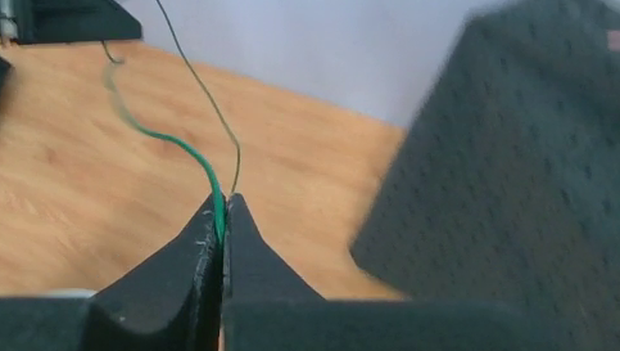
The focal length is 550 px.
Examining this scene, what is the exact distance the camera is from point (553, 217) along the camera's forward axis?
0.379 metres

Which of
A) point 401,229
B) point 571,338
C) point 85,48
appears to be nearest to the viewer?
point 571,338

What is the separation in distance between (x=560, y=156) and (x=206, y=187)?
0.455m

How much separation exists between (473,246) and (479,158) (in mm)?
104

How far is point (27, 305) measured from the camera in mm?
32

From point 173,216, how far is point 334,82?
0.919 feet

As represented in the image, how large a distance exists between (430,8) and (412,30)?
0.038 meters

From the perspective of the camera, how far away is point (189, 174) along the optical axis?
714mm

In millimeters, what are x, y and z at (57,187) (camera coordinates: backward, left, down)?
(-693, 331, 16)

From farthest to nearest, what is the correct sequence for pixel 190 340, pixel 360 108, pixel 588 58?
pixel 360 108, pixel 588 58, pixel 190 340

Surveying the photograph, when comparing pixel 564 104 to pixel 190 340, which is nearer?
pixel 190 340

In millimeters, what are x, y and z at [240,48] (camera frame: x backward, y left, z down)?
(-770, 99, -181)

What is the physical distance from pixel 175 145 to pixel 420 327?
2.404 feet

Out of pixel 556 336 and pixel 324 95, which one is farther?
pixel 324 95

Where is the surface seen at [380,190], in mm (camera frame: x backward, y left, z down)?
(-525, -63, 13)

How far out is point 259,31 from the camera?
28.80 inches

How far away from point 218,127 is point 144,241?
0.192 metres

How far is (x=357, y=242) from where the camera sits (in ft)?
1.943

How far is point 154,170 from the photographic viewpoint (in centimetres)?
71.5

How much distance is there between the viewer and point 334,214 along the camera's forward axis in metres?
0.694

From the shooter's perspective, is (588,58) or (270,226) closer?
(588,58)

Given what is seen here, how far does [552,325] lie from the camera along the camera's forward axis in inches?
18.99

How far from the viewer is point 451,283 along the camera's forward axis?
1.812 feet
